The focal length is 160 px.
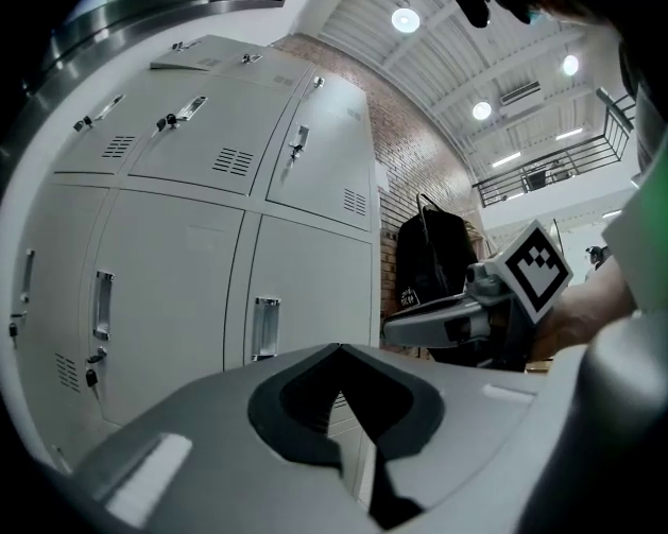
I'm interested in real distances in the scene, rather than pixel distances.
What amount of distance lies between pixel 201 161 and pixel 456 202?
300.6cm

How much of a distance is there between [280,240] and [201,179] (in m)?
0.189

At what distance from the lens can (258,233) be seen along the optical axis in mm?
262

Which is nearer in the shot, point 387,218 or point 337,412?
point 337,412

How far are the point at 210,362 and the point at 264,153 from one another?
40.6cm

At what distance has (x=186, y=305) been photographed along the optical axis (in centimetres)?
18.7

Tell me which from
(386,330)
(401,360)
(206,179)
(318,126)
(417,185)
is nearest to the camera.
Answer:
(401,360)

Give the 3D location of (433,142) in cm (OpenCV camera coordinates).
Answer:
(189.0, -235.0, 227.8)

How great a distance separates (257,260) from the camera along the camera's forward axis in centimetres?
25.5

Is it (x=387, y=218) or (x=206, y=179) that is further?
(x=387, y=218)

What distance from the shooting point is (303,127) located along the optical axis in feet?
1.138

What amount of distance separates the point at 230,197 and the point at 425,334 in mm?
347

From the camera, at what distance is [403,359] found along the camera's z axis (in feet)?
0.252

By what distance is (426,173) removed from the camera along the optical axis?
165.2cm

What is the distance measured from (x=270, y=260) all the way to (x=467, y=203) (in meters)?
3.853

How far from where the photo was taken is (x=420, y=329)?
0.137 metres

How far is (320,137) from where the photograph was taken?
37.0 cm

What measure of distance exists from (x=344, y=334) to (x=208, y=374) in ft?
0.831

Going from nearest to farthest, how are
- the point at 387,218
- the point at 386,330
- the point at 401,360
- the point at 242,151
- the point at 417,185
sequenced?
the point at 401,360 < the point at 386,330 < the point at 242,151 < the point at 387,218 < the point at 417,185

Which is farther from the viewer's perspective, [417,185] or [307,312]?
[417,185]

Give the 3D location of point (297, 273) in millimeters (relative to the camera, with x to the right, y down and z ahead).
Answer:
(-66, 12, 288)

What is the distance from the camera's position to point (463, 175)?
3.016 meters

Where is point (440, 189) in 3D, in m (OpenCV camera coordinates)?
(1.421, -1.036, 1.790)
